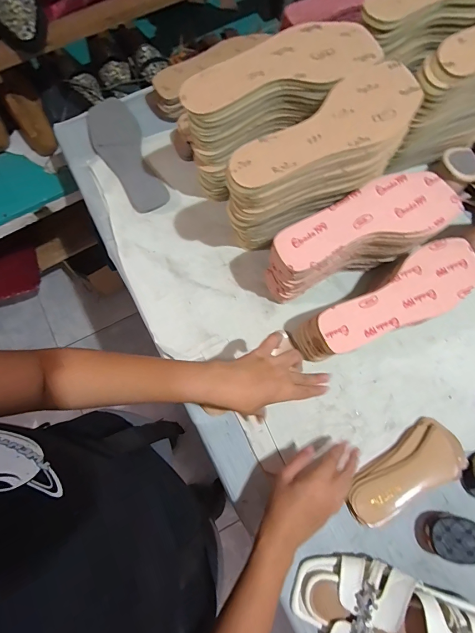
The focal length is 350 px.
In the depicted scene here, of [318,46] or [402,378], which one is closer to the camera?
[318,46]

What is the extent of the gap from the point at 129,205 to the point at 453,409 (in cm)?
59.3

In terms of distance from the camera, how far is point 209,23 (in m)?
0.87

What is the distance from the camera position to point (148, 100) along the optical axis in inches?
26.25

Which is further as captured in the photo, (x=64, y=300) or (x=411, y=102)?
(x=64, y=300)

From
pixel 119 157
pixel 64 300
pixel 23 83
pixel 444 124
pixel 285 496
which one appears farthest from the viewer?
pixel 64 300

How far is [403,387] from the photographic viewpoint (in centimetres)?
50.5

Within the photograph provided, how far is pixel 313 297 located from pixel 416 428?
23.2 cm

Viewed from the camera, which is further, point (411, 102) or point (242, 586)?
point (411, 102)

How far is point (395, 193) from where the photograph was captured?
1.399 ft

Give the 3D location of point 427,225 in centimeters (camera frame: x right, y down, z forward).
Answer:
(22.9, -10.9, 41.9)

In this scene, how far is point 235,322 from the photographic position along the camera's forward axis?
526 mm

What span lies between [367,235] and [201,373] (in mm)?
254

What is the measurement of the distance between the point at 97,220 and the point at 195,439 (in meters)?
0.84

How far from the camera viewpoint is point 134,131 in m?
0.59

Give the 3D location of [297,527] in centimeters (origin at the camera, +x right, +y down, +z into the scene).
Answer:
(6.4, 22.7, 37.2)

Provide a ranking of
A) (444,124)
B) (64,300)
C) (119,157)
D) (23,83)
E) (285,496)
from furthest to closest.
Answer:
(64,300) > (23,83) > (119,157) > (444,124) > (285,496)

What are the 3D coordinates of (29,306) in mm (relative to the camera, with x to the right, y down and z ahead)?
(-800, -40, 1337)

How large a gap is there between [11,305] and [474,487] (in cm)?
148.0

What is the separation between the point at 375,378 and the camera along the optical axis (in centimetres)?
50.9

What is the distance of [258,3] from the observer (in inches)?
35.58

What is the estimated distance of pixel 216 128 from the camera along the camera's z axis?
416mm

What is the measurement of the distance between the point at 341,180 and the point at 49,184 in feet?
2.14
